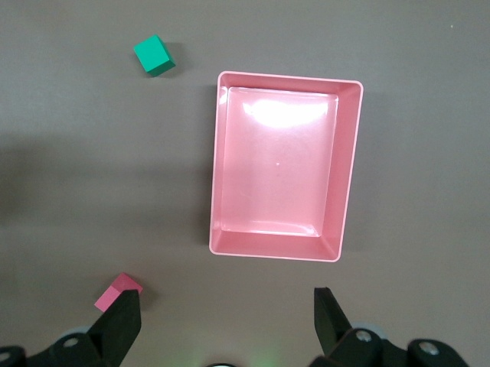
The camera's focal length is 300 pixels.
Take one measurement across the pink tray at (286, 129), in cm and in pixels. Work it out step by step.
Physical size ≈ 32.4 cm
Edges: (277, 257), (291, 76)
Size in the image = √((291 - 277)² + (257 - 76)²) = 182 px
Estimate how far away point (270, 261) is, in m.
0.65
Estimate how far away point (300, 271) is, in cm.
65.7
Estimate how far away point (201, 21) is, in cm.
55.6
